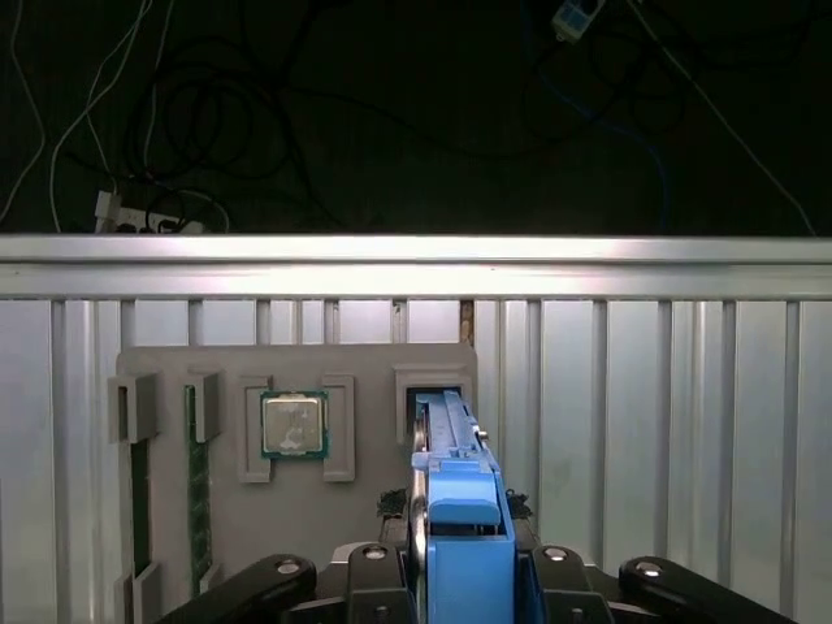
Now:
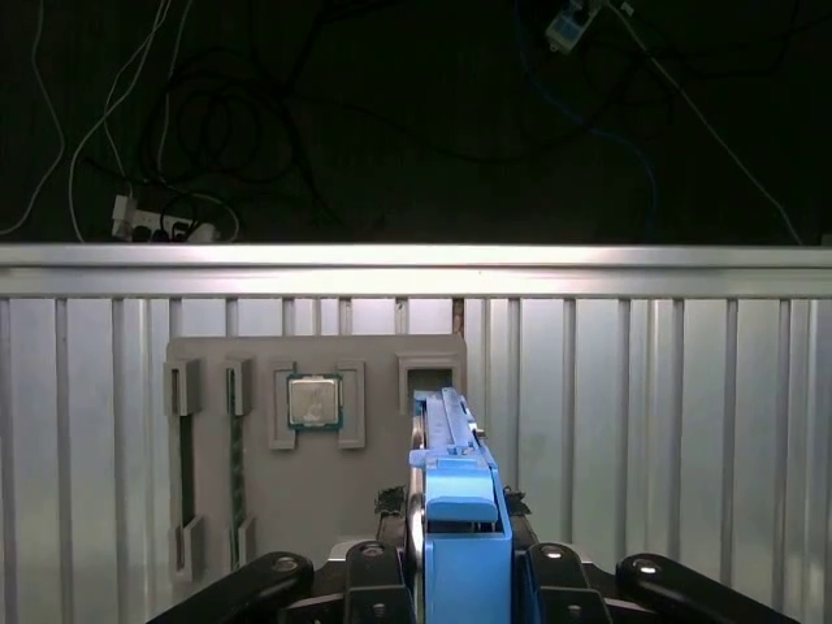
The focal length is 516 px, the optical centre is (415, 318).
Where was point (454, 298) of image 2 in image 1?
[462, 300]
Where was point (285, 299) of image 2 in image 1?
[260, 301]
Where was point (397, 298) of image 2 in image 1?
[394, 300]
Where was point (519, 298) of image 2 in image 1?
[539, 300]
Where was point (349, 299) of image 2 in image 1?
[336, 301]
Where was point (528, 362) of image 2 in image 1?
[550, 376]
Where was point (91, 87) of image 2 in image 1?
[74, 78]
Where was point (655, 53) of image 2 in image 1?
[667, 44]
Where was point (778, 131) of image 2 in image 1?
[795, 125]
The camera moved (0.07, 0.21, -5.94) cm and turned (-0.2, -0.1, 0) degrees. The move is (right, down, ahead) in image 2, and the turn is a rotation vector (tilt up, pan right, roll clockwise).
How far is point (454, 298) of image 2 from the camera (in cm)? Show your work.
Same point in image 1: (462, 300)
Lens distortion: small
Corrected for the turn = (462, 300) rotated by (0.2, 0.1, 0) degrees = (463, 298)
Parallax in x = 463 - 454 = 9 px, too small to triangulate
Depth by eye ≈ 36.3 cm
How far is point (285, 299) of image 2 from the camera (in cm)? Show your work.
Same point in image 1: (260, 301)
Lens distortion: small
Corrected for the turn = (260, 301) rotated by (0.2, 0.1, 0) degrees = (261, 299)
Parallax in x = 261 - 285 = -24 px
Pixels from centre = 261 - 415 = -154 px
Depth = (focal length * move right - pixels from centre * move ahead) / parallax = (516 * 0.07 - (-154) * (-5.94)) / (-24) = (36.12 - 914.76) / (-24) = -878.64 / (-24) = 36.6 cm
